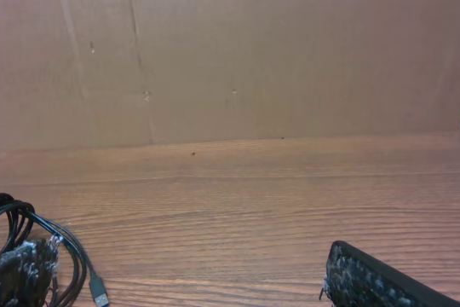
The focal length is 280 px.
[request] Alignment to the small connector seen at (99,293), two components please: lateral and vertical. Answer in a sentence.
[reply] Move 10.2 cm left and 18.7 cm down.
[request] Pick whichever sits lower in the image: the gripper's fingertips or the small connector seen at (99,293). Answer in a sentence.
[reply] In the image, the small connector seen at (99,293) appears lower than the gripper's fingertips.
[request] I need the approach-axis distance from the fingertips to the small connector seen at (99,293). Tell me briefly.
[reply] About 13.1 cm along the axis.
